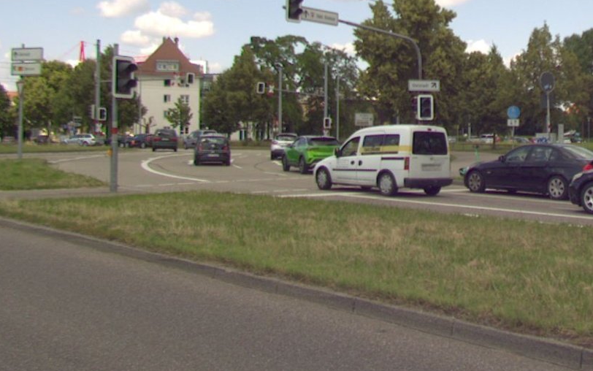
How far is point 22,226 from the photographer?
11.2 m

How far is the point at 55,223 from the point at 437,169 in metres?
8.75

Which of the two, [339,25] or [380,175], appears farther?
[339,25]

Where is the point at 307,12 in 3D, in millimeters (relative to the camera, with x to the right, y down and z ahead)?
(423, -5681, 24597)

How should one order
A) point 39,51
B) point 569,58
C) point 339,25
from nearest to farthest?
point 339,25 → point 39,51 → point 569,58

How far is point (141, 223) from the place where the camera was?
10.8 meters

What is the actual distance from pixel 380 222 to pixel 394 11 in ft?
99.6

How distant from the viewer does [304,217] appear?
11348 mm

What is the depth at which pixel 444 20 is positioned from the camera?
40488 mm

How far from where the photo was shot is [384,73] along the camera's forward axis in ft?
124

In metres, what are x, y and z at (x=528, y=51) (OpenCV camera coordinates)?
(15.96, -8.93, 48.03)

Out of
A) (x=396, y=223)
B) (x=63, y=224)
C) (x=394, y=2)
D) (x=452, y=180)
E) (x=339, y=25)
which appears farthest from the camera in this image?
(x=394, y=2)

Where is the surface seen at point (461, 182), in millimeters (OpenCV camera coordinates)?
(3964, -35, 17192)

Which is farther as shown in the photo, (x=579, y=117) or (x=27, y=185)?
(x=579, y=117)

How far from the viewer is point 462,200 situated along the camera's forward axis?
1750 centimetres

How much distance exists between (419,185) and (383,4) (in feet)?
86.1

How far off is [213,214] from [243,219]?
115 cm

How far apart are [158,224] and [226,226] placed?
860mm

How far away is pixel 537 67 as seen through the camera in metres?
47.3

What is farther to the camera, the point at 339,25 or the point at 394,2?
the point at 394,2

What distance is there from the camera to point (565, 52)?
4803cm

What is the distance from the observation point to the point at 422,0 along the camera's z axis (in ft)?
134

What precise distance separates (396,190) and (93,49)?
167ft
